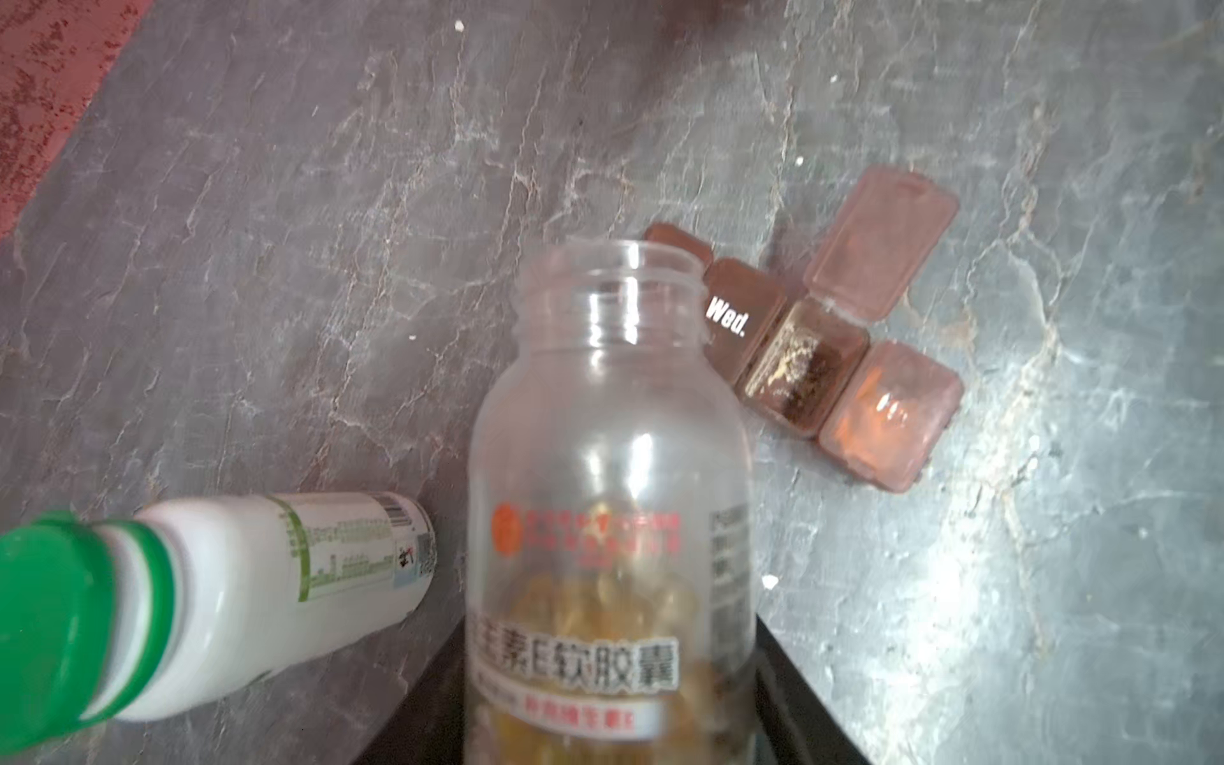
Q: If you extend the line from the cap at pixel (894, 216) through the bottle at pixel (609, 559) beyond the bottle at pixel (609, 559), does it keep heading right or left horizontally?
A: left
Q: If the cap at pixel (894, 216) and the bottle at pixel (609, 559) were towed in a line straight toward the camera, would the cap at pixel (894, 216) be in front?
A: no
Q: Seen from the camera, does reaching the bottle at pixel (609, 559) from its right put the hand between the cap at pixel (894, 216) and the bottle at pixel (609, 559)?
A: yes
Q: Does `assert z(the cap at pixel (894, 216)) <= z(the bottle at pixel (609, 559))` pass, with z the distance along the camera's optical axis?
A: no
